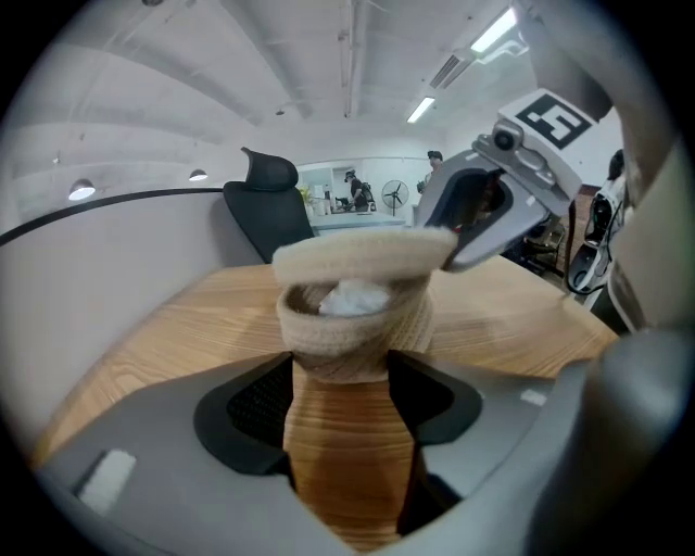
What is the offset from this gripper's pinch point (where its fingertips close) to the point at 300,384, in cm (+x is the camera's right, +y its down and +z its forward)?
(-4.4, 3.8, 1.0)

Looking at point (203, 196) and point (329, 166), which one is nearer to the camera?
point (203, 196)

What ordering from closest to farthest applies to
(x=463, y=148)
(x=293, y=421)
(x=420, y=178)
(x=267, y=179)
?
(x=293, y=421) < (x=267, y=179) < (x=463, y=148) < (x=420, y=178)

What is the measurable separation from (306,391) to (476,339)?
7.06 inches

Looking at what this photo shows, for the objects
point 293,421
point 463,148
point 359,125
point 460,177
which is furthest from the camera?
point 359,125

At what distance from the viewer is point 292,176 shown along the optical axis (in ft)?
2.36

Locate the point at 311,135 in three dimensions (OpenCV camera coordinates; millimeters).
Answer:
(-972, -4202, 3941)

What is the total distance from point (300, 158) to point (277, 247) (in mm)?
5154

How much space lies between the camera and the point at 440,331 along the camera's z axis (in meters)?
0.17

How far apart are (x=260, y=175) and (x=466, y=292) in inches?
28.29

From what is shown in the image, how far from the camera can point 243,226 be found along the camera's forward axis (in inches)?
18.63

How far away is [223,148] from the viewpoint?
150.93 inches

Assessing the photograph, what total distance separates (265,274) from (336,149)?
5.35 meters

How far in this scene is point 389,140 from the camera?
3.98m

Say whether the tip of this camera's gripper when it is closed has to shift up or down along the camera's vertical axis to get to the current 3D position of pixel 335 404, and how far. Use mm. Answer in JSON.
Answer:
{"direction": "down", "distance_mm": 43}

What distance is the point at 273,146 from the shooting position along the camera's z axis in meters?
4.03

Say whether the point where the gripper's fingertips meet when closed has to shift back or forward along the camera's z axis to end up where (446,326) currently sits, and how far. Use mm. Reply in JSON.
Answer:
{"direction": "forward", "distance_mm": 61}

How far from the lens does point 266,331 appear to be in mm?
186

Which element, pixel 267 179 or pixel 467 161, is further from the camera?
pixel 267 179

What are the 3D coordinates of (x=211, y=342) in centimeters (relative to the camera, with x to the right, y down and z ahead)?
(-17.1, 8.6, 16.9)

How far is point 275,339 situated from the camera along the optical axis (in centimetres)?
17.5

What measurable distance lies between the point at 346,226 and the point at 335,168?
461.0cm

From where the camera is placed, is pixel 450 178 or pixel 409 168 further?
pixel 409 168

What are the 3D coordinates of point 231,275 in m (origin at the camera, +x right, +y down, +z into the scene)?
(-0.289, -0.002, 0.376)

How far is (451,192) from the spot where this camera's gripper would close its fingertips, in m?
0.15

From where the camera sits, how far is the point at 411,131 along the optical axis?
3811 mm

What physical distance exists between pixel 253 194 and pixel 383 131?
17.771 feet
